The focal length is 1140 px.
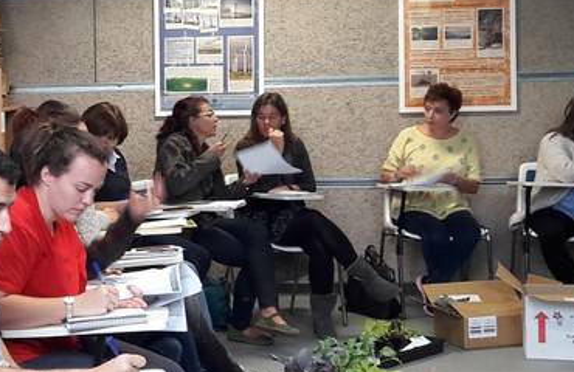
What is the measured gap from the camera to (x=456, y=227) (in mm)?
6332

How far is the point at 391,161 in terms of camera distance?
262 inches

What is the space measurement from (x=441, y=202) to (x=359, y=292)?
79 centimetres

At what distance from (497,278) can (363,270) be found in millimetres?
727

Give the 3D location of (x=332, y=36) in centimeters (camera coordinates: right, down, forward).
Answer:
(28, -90, 689)

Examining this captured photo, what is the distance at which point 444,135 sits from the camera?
21.7 feet

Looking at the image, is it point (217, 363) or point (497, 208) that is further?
point (497, 208)

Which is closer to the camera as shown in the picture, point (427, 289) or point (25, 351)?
point (25, 351)

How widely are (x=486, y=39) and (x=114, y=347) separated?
4078 millimetres

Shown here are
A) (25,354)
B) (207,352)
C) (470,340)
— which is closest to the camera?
(25,354)

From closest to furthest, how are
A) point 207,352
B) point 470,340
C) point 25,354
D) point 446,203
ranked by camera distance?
point 25,354 → point 207,352 → point 470,340 → point 446,203

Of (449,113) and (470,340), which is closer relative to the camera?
(470,340)

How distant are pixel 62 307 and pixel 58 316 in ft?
0.11

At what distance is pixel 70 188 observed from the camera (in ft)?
10.9

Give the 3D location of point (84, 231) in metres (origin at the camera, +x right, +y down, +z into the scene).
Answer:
(-0.70, 0.16, 3.95)

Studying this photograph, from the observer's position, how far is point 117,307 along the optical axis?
125 inches

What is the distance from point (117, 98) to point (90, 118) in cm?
100

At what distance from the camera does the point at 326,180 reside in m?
6.92

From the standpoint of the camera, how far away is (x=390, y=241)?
22.6 feet

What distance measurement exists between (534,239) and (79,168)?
13.1ft

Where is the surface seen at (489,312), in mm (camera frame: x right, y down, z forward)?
(976, 610, 5472)

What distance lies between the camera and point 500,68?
6.79 meters

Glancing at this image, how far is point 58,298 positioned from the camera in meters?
3.20
